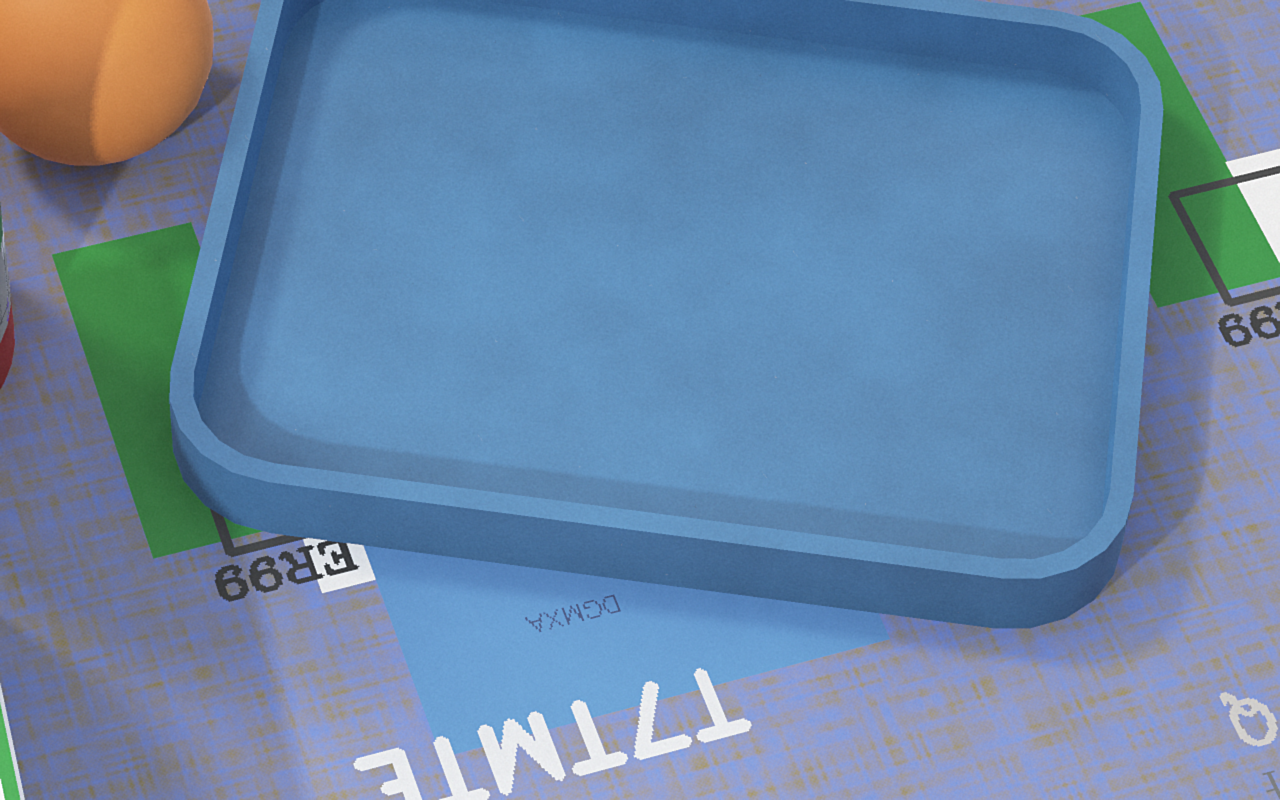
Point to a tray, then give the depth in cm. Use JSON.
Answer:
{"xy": [686, 294], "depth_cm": 104.6}

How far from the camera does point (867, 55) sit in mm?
1093

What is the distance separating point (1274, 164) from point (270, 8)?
248 mm

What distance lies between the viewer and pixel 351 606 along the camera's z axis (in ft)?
3.25

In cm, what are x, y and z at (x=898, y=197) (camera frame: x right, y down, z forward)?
(6.2, -4.9, 106.6)

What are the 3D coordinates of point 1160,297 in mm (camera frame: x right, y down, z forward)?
(124, -24, 1055)

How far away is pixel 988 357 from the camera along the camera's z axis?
103.8cm

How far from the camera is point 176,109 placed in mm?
1043

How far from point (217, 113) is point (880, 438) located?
185mm

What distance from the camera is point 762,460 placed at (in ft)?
3.34

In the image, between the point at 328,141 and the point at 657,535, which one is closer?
the point at 657,535

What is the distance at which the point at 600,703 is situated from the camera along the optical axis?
97.9 centimetres

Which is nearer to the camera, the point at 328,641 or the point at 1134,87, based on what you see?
the point at 328,641

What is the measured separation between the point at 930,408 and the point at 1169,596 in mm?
72

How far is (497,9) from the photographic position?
109.7cm

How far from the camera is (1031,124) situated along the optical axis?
1082mm

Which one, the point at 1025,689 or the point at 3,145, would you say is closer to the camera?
the point at 1025,689
